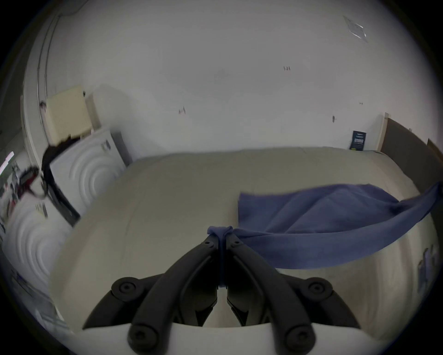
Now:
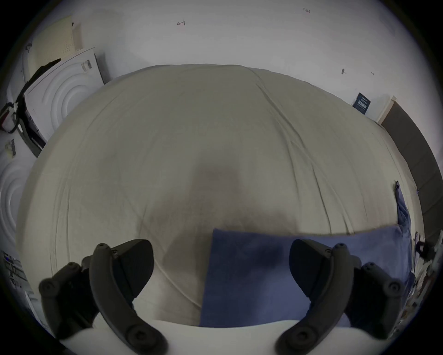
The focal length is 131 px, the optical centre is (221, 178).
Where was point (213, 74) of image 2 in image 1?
[215, 168]
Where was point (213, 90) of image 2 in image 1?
[214, 196]
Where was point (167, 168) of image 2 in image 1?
hidden
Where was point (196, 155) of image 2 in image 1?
hidden
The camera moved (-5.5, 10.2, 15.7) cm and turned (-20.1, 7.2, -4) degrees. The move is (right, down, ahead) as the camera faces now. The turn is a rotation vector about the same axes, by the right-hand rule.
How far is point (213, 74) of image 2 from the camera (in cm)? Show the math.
In image 1: (215, 168)
Lens distortion: too large to triangulate
Depth by eye: about 33.3 cm
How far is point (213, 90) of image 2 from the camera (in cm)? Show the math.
In image 1: (214, 196)
Lens distortion: too large to triangulate
Depth by eye: about 24.7 cm
